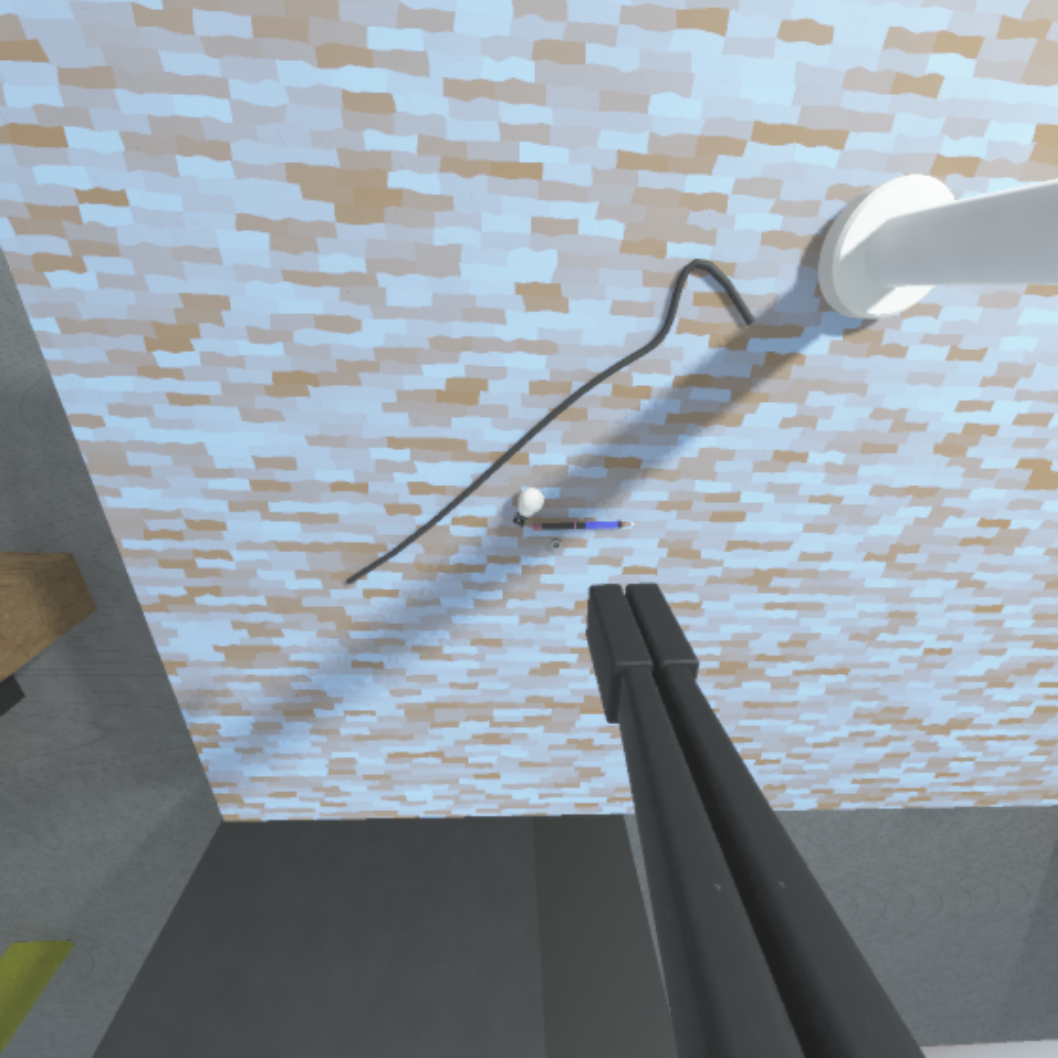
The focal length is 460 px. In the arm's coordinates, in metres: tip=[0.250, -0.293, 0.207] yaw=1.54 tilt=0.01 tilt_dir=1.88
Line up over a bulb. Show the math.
Bulb: at (528, 505)
Going straight down, the gripper lands at: (543, 408)
Gap right in the image ≈ -0.015 m
Gap up in the image ≈ -0.079 m
Image right, in the arm's axes = (cos(yaw), sin(yaw)) = (cos(1.54), sin(1.54)) = (0.031, 1.000)
Image up, in the arm's axes = (-sin(yaw), cos(yaw)) = (-1.000, 0.031)
Move = gap right × image right + gap up × image up = -0.015 × (0.031, 1.000) + (-0.079) × (-1.000, 0.031) = (0.079, -0.017) m
New position = tip + move = (0.250, -0.293) + (0.079, -0.017) = (0.329, -0.310) m
Length of the move = √(0.079² + (-0.017)²) = 0.081 m
Lined up before moving (within 0.02 m)? 0.081 ≥ 0.02, so no
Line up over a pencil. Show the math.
Pencil: at (579, 526)
Going straight down, the gripper lands at: (543, 408)
Gap right in the image ≈ 0.033 m
Gap up in the image ≈ -0.108 m
Image right, in the arm's axes = (cos(yaw), sin(yaw)) = (cos(1.54), sin(1.54)) = (0.031, 1.000)
Image up, in the arm's axes = (-sin(yaw), cos(yaw)) = (-1.000, 0.031)
Move = gap right × image right + gap up × image up = 0.033 × (0.031, 1.000) + (-0.108) × (-1.000, 0.031) = (0.109, 0.030) m
New position = tip + move = (0.250, -0.293) + (0.109, 0.030) = (0.359, -0.263) m
Length of the move = √(0.109² + 0.030²) = 0.113 m
Lined up before moving (within 0.02 m)? 0.113 ≥ 0.02, so no
